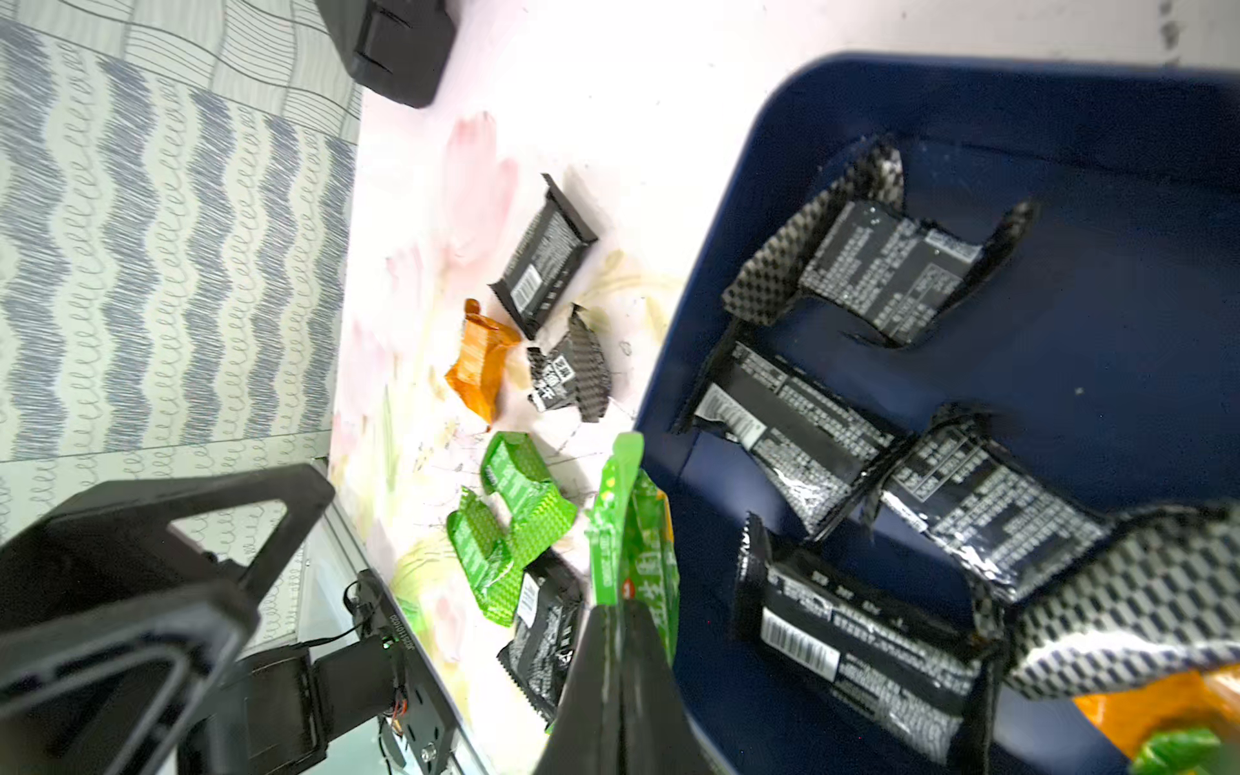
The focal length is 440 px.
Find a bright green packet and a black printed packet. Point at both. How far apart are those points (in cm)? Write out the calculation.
Bright green packet: at (514, 469), depth ~ 27.2 cm
Black printed packet: at (536, 660), depth ~ 25.8 cm
Difference in the image plane ~ 10.4 cm
Depth difference = 27.2 - 25.8 = 1.4 cm
Straight-line distance = sqrt(difference in the image plane**2 + depth difference**2) = sqrt(10.4**2 + 1.4**2) = 10.5 cm
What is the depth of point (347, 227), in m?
0.539
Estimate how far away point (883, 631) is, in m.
0.132
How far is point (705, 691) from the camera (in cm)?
15.3
